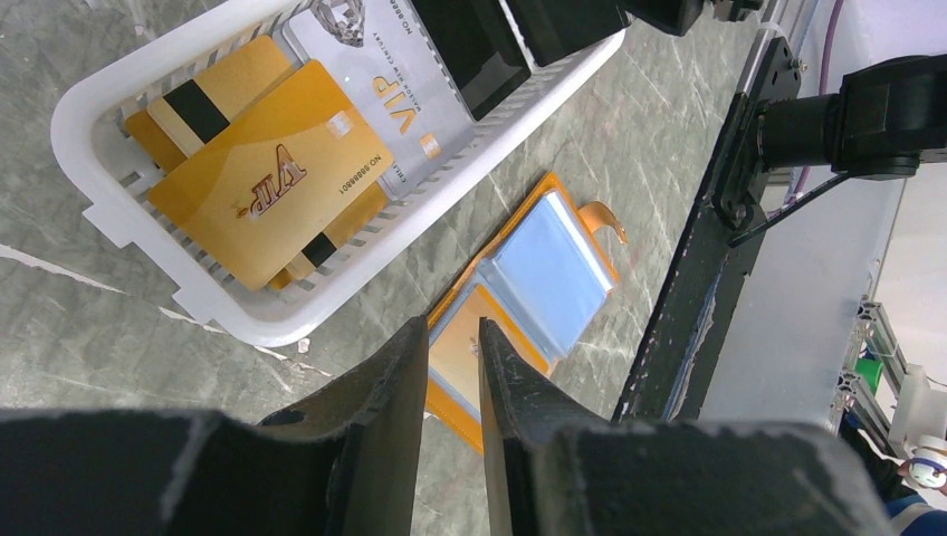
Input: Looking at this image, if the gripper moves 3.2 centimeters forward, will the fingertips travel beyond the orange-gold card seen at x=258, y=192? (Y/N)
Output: N
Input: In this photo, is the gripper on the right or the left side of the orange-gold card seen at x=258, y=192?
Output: right
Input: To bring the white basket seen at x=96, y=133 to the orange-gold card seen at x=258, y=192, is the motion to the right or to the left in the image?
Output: right
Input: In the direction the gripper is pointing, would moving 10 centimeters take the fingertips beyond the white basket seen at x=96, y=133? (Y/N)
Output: Y
